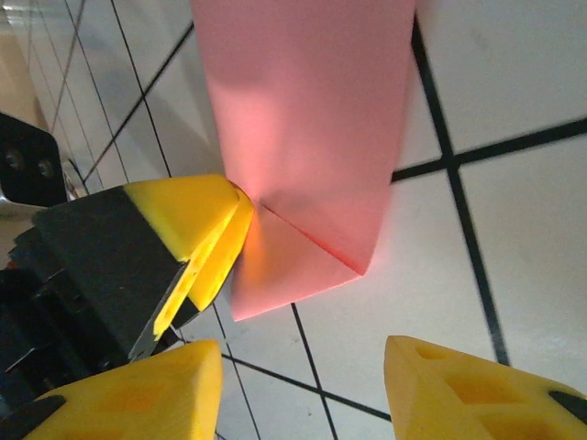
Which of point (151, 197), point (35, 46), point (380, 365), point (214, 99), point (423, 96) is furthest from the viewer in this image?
point (35, 46)

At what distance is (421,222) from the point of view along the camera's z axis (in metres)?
0.12

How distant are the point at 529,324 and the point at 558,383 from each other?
3.9 cm

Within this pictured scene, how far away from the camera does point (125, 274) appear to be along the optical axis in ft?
0.40

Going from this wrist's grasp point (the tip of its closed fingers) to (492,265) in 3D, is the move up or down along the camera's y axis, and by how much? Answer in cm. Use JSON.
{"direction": "up", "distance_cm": 2.2}

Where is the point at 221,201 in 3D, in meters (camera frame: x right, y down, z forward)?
(-0.028, -0.009, 0.141)

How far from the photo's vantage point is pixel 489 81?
0.09 m

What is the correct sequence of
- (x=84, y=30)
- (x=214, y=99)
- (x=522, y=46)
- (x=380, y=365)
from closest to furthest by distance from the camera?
1. (x=522, y=46)
2. (x=380, y=365)
3. (x=214, y=99)
4. (x=84, y=30)

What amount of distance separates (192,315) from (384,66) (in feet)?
0.47

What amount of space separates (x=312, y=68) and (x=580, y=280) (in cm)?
10.4

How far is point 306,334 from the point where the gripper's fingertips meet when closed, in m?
0.10

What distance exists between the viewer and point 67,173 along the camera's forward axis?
491mm

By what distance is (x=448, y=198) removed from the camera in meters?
0.11

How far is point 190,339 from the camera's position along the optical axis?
33.3 centimetres

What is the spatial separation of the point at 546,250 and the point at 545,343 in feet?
0.09

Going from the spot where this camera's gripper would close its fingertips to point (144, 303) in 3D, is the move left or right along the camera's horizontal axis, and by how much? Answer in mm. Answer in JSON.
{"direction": "left", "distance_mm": 52}

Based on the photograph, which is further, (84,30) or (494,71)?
(84,30)

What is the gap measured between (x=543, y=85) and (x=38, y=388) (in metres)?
0.17

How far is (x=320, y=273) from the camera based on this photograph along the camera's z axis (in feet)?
0.52

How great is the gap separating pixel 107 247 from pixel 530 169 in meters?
0.13

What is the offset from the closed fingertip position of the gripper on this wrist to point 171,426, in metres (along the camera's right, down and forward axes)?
(-0.023, 0.000, -0.032)

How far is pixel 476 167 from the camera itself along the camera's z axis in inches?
3.88

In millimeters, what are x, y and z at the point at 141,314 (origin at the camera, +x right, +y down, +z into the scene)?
(-51, 30, 120)

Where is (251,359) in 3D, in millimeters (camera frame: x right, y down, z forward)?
(-28, 92, 245)

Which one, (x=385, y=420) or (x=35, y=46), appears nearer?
(x=385, y=420)

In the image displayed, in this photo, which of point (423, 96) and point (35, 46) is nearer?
point (423, 96)

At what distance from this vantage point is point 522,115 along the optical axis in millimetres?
87
